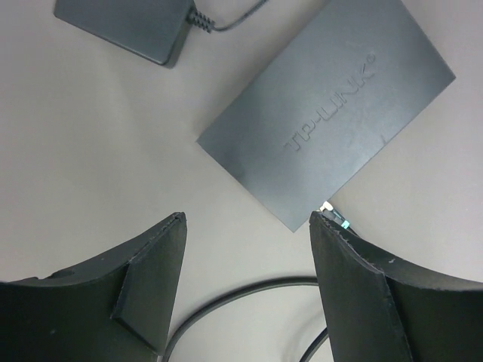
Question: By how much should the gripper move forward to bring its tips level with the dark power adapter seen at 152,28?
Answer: Along the gripper's pointing direction, the dark power adapter seen at 152,28 lies ahead of the fingertips by 102mm.

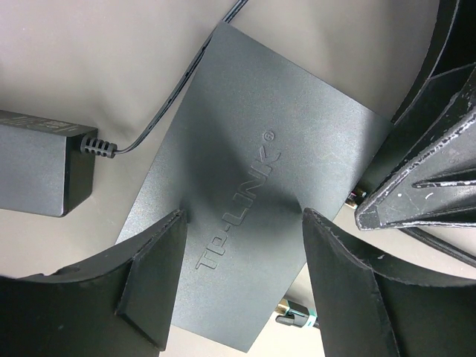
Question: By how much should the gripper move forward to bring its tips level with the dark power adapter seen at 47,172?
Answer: Along the gripper's pointing direction, the dark power adapter seen at 47,172 lies ahead of the fingertips by 7mm.

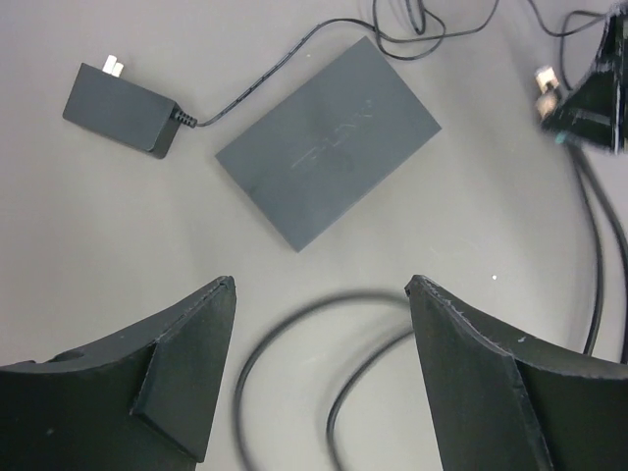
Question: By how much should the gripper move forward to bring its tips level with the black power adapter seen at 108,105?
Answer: Along the gripper's pointing direction, the black power adapter seen at 108,105 lies ahead of the fingertips by 174mm.

